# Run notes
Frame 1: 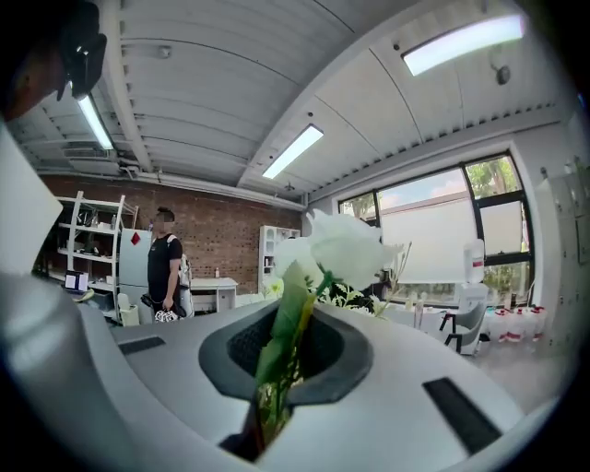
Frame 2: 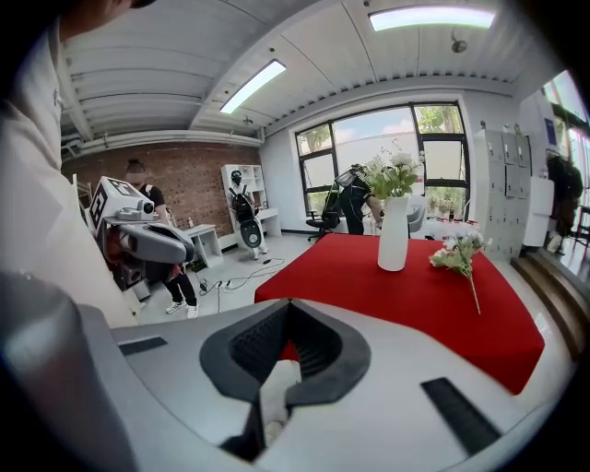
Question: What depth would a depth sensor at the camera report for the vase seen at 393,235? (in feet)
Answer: Approx. 1.2 feet.

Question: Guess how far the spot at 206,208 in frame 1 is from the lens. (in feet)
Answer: Approx. 8.9 feet.

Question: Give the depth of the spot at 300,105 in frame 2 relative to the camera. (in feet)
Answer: Approx. 7.7 feet.

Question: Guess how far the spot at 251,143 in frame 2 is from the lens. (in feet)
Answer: Approx. 10.6 feet.

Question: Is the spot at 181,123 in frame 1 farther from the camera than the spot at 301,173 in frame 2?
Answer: Nope.

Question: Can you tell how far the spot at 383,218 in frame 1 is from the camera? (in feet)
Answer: Approx. 8.1 feet.

